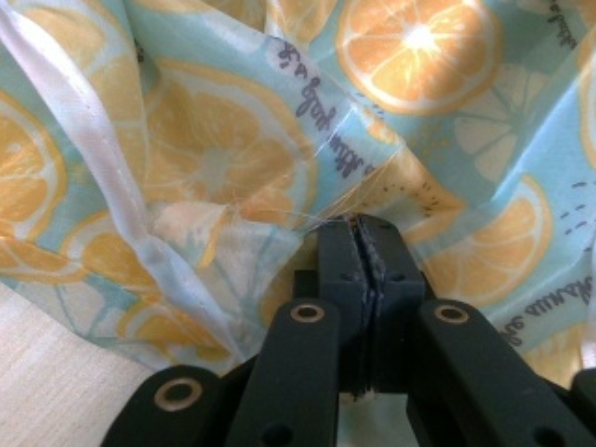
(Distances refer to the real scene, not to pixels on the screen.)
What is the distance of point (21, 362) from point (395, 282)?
0.103 metres

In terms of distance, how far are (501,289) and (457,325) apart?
0.104ft

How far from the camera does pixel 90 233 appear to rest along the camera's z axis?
0.098 metres

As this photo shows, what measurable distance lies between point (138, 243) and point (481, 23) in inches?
4.50

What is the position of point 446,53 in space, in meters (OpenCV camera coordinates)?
(0.046, -0.053, 0.122)

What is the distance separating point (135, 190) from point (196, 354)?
41 millimetres

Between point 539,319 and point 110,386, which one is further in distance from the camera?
point 110,386

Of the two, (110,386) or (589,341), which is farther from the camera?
(110,386)

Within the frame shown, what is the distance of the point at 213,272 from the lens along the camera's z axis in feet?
0.308

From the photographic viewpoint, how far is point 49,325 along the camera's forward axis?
0.374ft

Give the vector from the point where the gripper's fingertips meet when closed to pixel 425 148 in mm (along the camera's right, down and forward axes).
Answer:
(22, -30, 4)

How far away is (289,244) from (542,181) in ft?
0.200

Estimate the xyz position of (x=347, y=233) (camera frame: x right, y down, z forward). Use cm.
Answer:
(1.2, 0.2, 9.5)

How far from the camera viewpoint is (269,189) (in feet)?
0.318

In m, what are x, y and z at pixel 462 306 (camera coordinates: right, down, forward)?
(0.031, 0.015, 0.073)

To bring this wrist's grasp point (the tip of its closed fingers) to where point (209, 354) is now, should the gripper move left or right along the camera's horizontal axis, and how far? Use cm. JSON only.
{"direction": "left", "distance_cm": 3.6}

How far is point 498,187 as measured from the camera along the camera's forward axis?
3.96 inches

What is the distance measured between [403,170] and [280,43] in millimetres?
41

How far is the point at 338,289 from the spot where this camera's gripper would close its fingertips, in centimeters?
3.6

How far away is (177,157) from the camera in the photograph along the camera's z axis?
10.3 centimetres

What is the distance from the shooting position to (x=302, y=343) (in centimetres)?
6.4

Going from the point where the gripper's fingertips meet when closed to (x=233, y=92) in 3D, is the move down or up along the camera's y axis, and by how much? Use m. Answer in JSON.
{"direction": "up", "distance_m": 0.039}

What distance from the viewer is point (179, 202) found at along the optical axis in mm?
98

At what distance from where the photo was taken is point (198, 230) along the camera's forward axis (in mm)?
94
